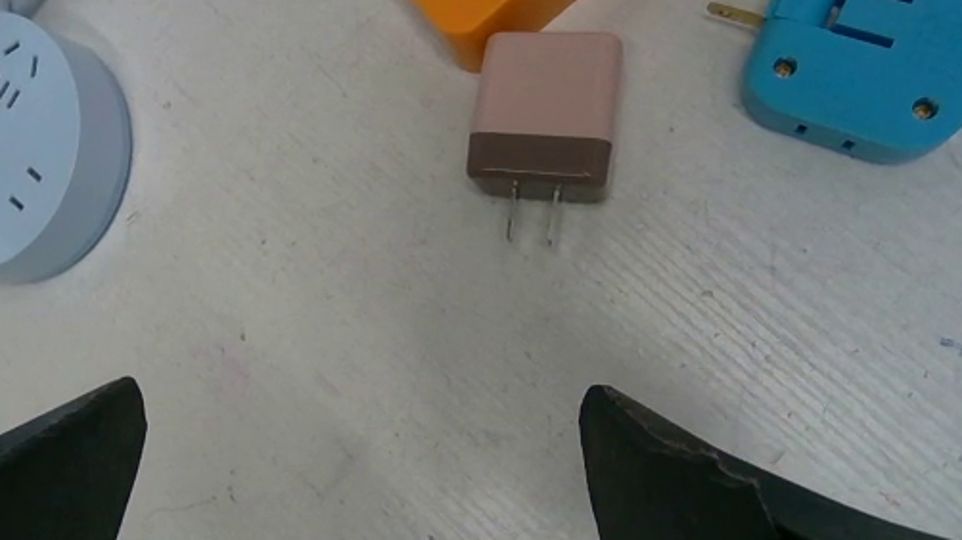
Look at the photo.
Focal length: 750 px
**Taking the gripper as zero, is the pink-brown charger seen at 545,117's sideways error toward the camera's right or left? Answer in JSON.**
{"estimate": "right"}

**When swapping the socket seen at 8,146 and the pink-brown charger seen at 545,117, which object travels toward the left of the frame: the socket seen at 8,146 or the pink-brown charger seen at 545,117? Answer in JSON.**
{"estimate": "the pink-brown charger"}

